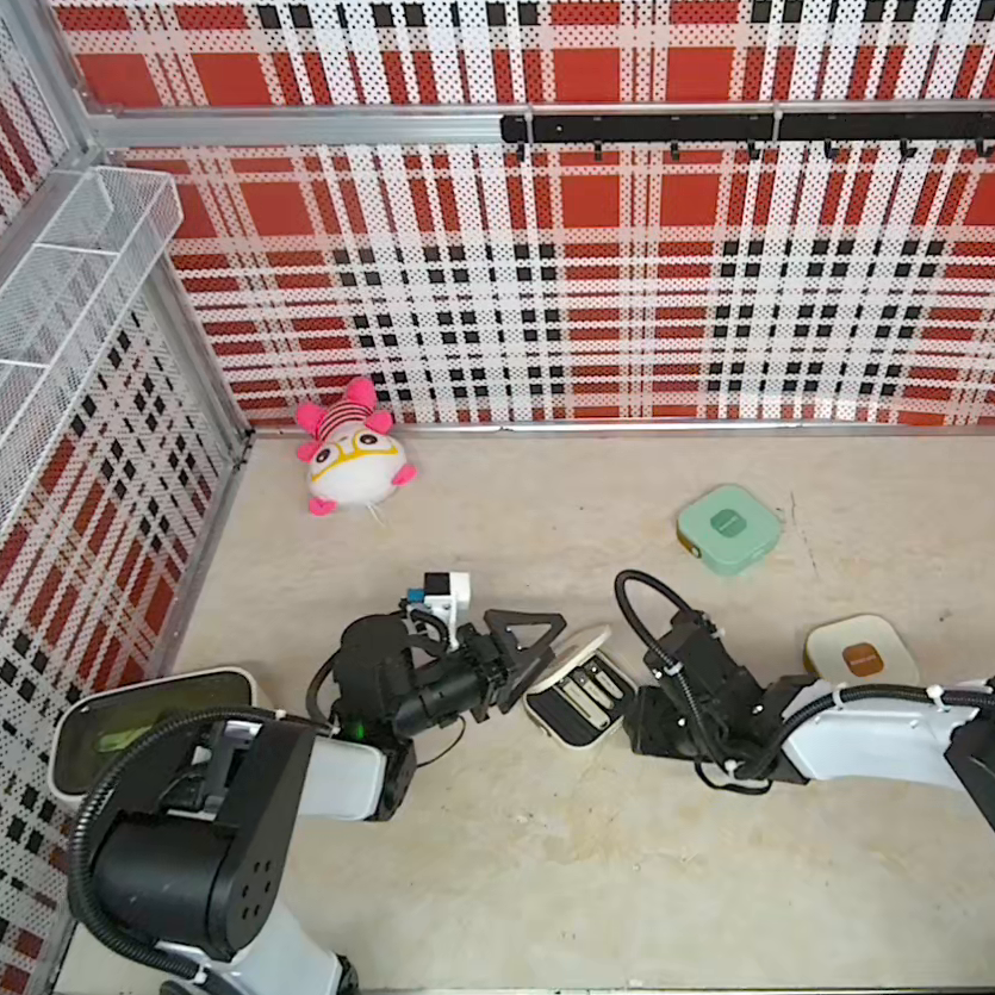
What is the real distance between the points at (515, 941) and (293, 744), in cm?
41.8
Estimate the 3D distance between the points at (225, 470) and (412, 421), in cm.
27.6
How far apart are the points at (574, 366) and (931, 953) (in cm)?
82.0
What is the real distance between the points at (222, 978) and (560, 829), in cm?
39.5
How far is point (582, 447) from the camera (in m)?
1.232
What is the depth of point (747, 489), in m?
1.152
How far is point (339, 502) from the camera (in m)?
1.109
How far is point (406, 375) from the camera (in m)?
1.225
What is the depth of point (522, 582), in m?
1.081
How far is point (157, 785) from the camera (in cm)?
49.7
